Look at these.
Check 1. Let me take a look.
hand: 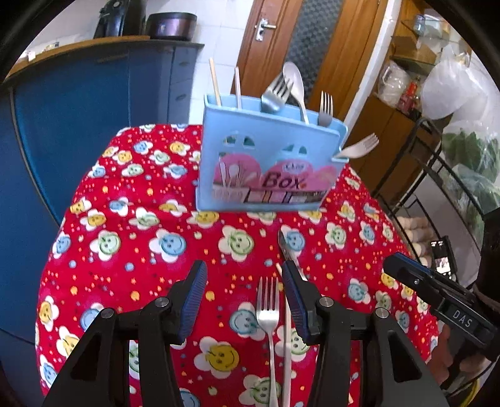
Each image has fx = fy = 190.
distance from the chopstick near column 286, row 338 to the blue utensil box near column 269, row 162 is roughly 17.8 cm
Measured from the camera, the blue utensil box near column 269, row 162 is 19.7 cm away.
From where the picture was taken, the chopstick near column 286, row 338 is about 15.6 cm away.
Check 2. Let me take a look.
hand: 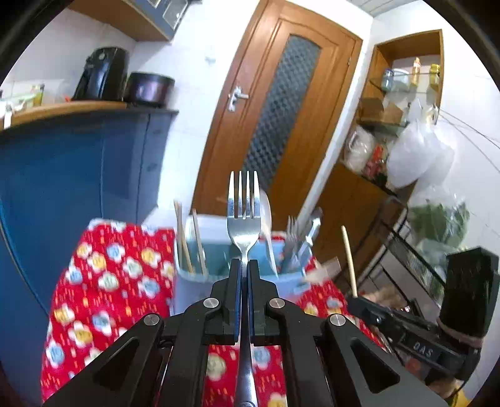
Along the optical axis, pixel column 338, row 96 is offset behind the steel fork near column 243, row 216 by 99.3 cm.
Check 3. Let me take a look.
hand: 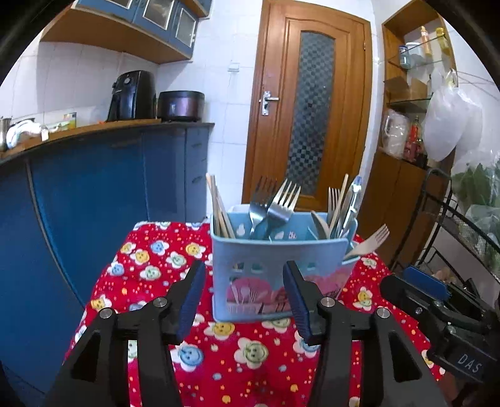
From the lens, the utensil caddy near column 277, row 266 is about 18.7 cm away.
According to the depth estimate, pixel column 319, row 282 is 21.2 cm from the camera.
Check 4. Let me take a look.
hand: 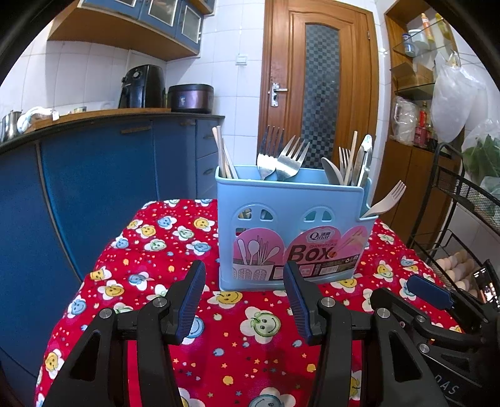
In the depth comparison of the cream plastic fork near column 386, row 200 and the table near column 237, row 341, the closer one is the table.
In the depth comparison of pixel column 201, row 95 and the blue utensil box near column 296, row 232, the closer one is the blue utensil box near column 296, row 232.
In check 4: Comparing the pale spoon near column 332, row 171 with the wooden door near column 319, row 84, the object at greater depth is the wooden door.
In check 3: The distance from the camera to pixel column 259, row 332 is 20.6 cm.
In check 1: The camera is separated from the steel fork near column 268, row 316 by 17.1 cm.
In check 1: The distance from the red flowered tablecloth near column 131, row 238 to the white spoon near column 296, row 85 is 27.2 cm.
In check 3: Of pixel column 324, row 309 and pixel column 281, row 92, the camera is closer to pixel column 324, row 309.
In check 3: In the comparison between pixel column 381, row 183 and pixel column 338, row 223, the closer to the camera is pixel column 338, row 223.
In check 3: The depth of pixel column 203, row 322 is 22.7 cm.
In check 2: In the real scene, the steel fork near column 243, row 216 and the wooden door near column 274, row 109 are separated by 129.6 cm, point to point.
